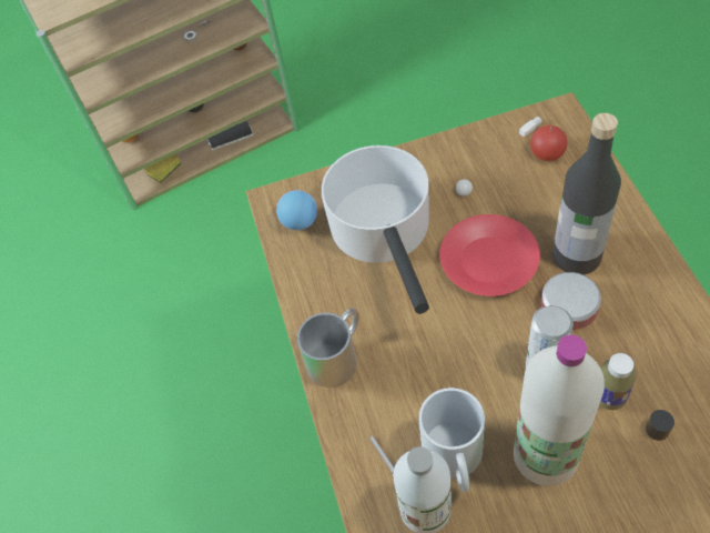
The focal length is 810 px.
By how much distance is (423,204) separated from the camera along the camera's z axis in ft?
4.129

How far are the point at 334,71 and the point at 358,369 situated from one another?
1.822 m

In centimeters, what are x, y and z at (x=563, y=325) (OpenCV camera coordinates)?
(27.4, 7.8, 106.6)

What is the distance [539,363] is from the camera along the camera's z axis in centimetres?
90.3

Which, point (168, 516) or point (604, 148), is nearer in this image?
point (604, 148)

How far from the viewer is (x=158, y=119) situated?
7.797 ft

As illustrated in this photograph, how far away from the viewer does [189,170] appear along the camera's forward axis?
262.4cm

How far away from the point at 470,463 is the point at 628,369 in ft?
0.791

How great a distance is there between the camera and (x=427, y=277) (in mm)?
1290

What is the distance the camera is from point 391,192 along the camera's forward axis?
4.553 feet

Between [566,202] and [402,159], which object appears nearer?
[566,202]

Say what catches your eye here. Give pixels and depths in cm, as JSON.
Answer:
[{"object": "plate", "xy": [489, 254], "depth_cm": 129.6}, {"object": "bottle", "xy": [423, 490], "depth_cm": 95.3}, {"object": "ball", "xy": [296, 210], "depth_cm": 131.7}]

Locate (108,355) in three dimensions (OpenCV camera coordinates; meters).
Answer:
(-0.696, 0.252, 2.286)

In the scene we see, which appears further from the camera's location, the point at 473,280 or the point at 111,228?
the point at 111,228

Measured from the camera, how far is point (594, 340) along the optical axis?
3.927 ft

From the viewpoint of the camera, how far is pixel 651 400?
1.136 m

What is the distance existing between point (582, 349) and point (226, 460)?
141.0 cm

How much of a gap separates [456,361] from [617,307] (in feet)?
0.850
